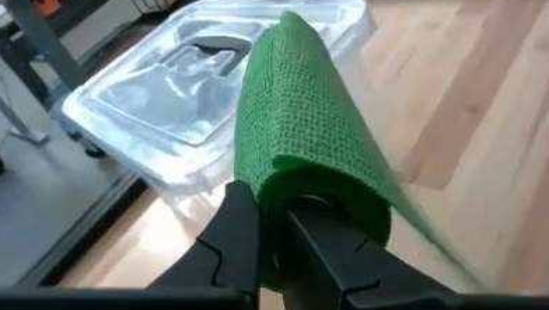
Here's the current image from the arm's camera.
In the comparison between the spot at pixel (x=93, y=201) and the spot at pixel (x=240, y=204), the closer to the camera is the spot at pixel (x=240, y=204).
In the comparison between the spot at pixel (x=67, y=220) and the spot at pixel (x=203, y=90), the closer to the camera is the spot at pixel (x=203, y=90).
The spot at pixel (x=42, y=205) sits 2.68 m from the camera.
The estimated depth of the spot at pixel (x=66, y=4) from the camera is 2.36 m.
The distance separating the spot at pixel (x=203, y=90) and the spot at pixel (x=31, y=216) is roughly 2.74 m.
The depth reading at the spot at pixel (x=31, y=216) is 2.63 m.
